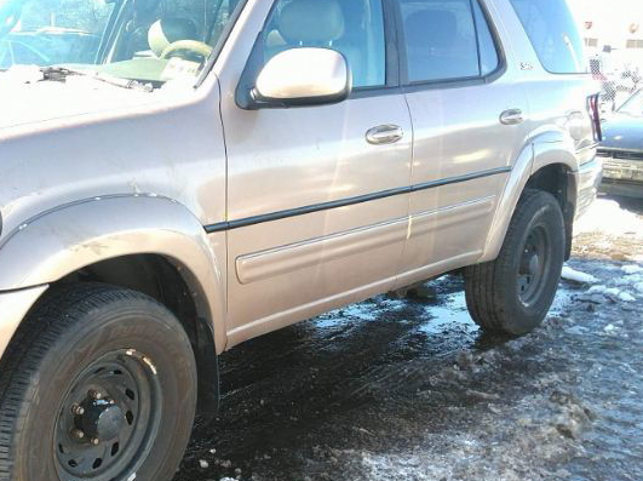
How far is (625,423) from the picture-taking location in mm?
4344

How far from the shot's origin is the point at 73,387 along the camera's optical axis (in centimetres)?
261

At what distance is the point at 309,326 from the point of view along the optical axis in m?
5.39

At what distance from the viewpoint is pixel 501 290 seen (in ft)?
16.6

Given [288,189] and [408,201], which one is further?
[408,201]

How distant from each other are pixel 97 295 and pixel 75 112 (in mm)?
578

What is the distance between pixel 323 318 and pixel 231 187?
2.63m

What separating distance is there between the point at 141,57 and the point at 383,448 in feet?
6.24

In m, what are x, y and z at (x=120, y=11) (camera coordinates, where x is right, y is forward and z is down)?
(-0.81, 3.51, -0.93)

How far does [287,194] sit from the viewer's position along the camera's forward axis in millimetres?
3325

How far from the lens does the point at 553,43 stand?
5470 millimetres

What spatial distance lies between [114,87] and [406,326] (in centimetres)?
298

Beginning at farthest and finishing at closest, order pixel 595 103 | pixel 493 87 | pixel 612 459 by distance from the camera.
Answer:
1. pixel 595 103
2. pixel 493 87
3. pixel 612 459

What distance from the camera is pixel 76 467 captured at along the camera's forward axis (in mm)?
2748

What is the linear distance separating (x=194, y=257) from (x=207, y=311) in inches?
10.1

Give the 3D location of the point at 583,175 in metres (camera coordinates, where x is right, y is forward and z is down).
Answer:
(1.60, 5.74, -0.40)

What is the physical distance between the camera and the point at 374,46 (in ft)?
12.8

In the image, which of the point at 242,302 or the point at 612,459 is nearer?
the point at 242,302

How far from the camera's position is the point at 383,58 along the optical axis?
3938 mm

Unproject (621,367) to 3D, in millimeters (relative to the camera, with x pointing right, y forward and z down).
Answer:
(1653, 5131, 716)

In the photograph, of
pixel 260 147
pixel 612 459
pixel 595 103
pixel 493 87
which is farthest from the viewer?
pixel 595 103

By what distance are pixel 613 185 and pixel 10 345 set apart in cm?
903
